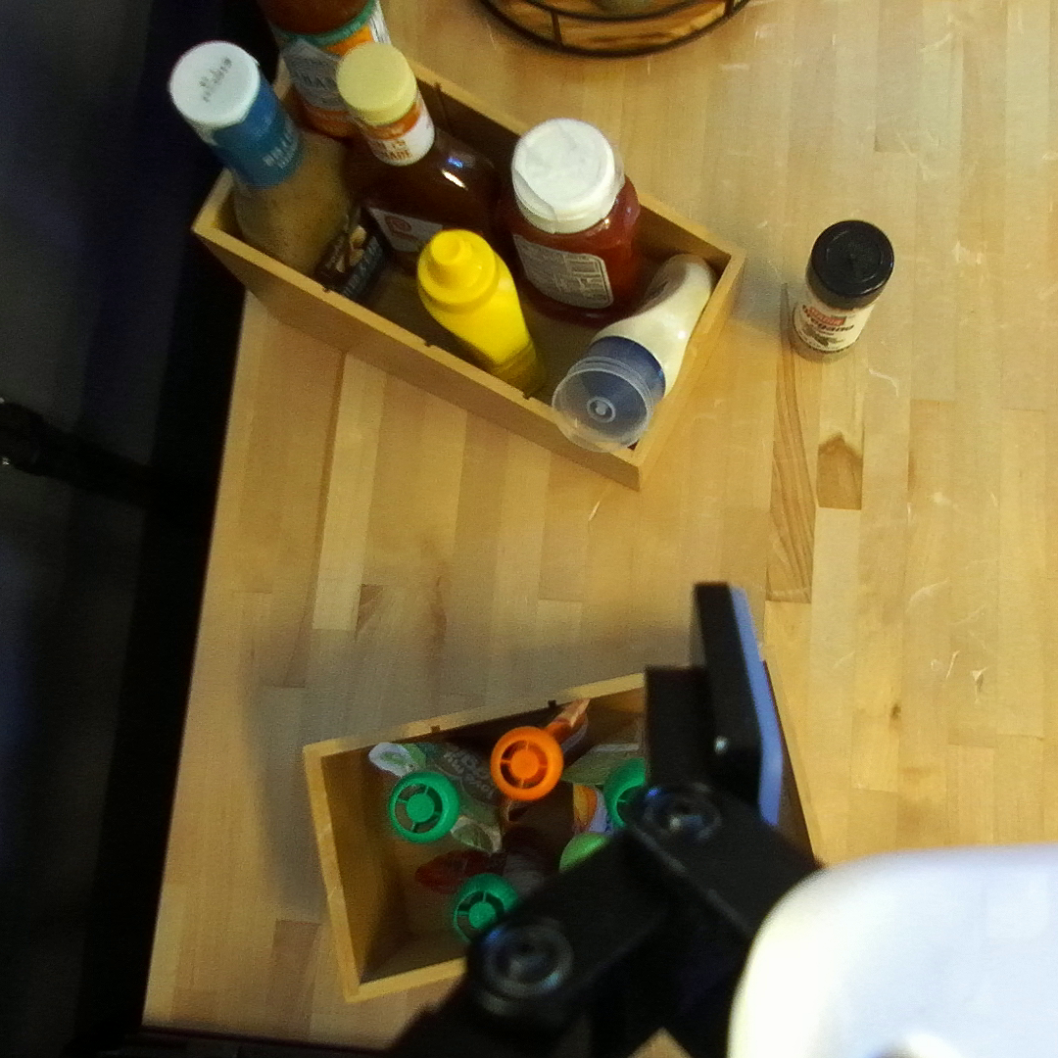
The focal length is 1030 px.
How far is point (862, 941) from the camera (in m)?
0.075
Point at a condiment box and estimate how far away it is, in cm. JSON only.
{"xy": [385, 332], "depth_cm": 57.2}
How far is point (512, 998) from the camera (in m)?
0.092
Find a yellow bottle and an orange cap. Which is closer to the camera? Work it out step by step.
Yellow bottle: at (469, 295), depth ≈ 52.3 cm
Orange cap: at (528, 758), depth ≈ 45.8 cm
Depths: 45.8 < 52.3
Answer: orange cap
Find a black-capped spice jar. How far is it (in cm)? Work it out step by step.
Pixel: (848, 265)
Edge pixels: (806, 271), (873, 300)
Span in the image = √((873 − 806)² + (300 − 271)²) = 73 px
True span ≈ 4.0 cm
Distance = focal length × true span ÷ span in the image = 1030 × 4.0 ÷ 73 = 56.4 cm
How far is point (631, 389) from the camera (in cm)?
54.0
